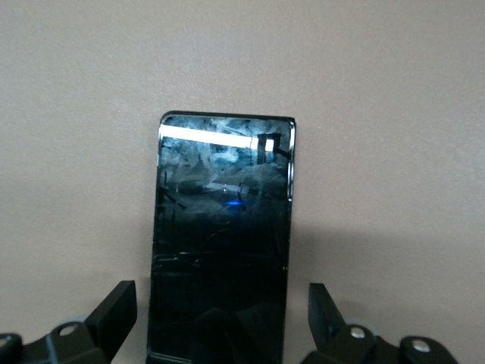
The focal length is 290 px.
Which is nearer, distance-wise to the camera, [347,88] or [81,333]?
[81,333]

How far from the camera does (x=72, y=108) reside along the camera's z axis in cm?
16.3

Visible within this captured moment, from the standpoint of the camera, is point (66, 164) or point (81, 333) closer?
point (81, 333)

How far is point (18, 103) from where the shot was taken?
0.533ft

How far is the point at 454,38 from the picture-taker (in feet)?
0.548

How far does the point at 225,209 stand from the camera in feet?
0.498

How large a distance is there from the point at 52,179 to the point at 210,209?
92 millimetres

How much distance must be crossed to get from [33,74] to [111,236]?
10.1 cm

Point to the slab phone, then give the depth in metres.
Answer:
(224,243), 0.152 metres

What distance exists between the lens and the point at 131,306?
0.469ft

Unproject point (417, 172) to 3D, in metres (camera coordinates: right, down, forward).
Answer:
(0.099, -0.006, 0.167)

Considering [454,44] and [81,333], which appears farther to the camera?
[454,44]

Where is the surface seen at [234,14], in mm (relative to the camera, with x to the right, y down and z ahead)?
(-6, -95, 164)

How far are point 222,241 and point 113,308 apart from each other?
0.057 m

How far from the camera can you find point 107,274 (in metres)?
0.164

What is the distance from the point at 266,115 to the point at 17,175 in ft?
0.468

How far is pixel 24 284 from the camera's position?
0.163m

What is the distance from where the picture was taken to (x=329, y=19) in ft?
0.543
